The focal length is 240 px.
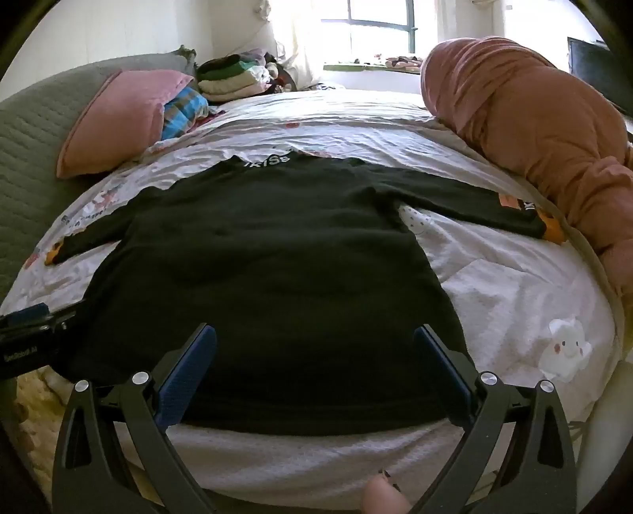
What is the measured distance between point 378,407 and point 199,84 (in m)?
2.154

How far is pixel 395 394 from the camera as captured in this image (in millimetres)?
141

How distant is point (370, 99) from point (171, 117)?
1.025 meters

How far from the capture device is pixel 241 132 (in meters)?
0.651

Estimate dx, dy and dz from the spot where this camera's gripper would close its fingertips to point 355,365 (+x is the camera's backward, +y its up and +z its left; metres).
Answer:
(-0.030, -0.039, -0.028)

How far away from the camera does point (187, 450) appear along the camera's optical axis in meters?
0.115

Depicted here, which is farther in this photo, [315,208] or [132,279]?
[315,208]

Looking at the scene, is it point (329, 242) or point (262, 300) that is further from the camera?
point (329, 242)

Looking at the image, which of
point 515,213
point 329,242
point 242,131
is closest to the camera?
point 329,242

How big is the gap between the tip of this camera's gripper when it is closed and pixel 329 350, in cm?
5.2

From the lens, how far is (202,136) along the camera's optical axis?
0.662 metres

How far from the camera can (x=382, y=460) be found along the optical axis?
111 mm

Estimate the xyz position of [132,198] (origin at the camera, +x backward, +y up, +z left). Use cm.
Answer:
(-40.8, 13.3, 39.7)

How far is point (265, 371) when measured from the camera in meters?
0.161

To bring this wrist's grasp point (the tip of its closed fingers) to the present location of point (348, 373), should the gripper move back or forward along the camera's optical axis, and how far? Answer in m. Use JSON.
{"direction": "forward", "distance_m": 0.027}

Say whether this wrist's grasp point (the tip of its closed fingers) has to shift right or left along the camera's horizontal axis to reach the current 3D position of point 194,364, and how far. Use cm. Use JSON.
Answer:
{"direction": "left", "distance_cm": 5.1}

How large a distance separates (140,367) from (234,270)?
0.452 ft

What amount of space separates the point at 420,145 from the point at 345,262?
457mm

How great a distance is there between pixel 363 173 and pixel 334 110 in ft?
2.171

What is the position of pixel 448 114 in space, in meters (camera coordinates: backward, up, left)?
(-0.500, 0.396, -0.366)

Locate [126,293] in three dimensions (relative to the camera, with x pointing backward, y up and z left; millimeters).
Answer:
(-216, -39, 216)

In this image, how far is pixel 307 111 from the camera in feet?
2.865

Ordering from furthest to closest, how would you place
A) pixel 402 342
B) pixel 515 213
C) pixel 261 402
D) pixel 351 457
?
1. pixel 515 213
2. pixel 402 342
3. pixel 261 402
4. pixel 351 457

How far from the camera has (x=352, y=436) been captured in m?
0.126

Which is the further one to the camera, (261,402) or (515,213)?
(515,213)

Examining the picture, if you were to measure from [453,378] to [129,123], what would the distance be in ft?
3.128

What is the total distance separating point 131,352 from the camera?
167 millimetres
